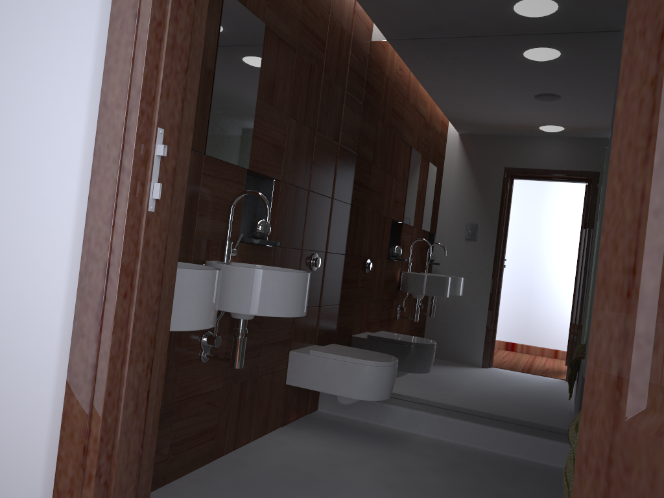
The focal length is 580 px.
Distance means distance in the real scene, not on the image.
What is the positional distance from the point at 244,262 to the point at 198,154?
0.58 metres

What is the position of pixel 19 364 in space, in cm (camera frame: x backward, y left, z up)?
(-104, 57, -21)

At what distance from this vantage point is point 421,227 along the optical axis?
3.45 m

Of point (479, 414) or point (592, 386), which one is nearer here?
point (592, 386)

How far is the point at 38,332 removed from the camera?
40.5 inches

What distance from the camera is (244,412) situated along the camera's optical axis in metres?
2.68

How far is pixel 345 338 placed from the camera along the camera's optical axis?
3.60 meters

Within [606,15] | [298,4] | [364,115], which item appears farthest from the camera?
[364,115]

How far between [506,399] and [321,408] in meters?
1.07

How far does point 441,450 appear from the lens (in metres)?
2.99

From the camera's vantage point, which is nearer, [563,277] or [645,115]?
[645,115]

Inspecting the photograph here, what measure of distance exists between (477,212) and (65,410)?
276cm

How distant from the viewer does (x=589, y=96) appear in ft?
10.3

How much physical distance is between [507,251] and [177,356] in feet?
6.39

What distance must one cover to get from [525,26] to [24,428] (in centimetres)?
311

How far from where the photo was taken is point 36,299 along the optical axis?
1.04m

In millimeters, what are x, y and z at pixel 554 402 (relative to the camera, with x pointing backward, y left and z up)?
(-3117, -1208, -831)

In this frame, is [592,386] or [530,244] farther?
[530,244]

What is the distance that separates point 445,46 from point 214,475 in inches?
105

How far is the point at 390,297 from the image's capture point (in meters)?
3.50

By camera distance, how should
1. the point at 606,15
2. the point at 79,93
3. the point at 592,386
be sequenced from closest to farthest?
the point at 592,386 < the point at 79,93 < the point at 606,15

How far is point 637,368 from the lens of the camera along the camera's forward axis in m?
0.54

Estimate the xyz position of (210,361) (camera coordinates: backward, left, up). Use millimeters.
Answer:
(-2382, 504, -466)
